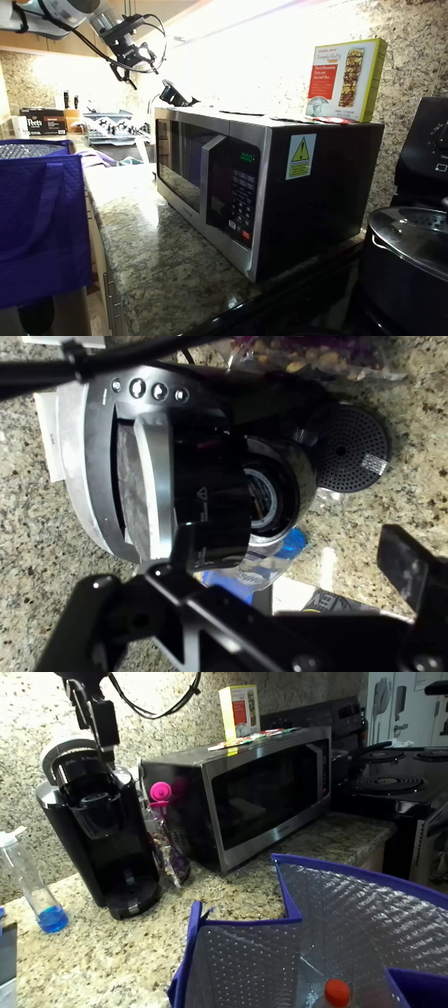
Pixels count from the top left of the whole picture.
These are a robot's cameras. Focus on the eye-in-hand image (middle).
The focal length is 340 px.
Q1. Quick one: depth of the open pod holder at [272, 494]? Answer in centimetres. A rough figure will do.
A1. 27 cm

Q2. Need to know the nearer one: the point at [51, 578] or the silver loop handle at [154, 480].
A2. the silver loop handle at [154, 480]

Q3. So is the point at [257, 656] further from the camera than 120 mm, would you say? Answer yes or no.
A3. no

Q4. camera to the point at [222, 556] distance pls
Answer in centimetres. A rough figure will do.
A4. 24 cm

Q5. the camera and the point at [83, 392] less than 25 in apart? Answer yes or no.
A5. yes

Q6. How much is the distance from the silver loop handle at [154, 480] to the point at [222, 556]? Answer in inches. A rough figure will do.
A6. 3 in

